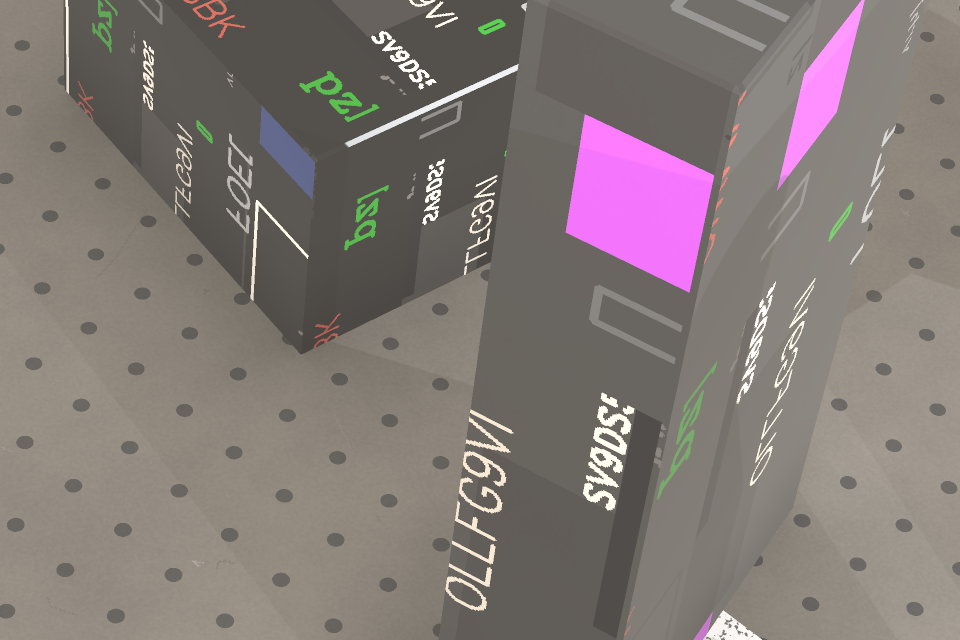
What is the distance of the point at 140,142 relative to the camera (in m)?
0.691

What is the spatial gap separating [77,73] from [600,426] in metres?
0.229

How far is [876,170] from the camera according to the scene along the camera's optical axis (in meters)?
0.569

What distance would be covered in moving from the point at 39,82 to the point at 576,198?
0.261 m

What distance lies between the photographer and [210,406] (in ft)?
2.154

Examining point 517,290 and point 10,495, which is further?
point 10,495

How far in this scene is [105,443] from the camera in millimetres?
647

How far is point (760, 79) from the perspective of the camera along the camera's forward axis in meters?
0.460

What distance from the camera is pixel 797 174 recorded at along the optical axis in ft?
1.677

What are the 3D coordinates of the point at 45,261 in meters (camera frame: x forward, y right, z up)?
(0.680, -0.096, 0.013)

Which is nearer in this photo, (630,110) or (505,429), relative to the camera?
(630,110)

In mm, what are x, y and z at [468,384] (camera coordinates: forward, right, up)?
(667, -2, -14)

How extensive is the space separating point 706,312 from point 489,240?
0.191m

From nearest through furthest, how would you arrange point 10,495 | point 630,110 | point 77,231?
point 630,110 < point 10,495 < point 77,231

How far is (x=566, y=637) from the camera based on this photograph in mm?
563

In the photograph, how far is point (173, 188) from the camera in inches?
27.04

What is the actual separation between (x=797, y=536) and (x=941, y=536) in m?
0.031

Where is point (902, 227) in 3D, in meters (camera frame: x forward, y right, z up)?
(0.711, 0.097, 0.021)

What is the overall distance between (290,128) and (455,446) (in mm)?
79

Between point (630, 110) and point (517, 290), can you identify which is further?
point (517, 290)

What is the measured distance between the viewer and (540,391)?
52.1 cm

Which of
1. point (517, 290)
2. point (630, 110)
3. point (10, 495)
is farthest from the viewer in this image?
point (10, 495)

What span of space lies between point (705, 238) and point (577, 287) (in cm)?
3.1
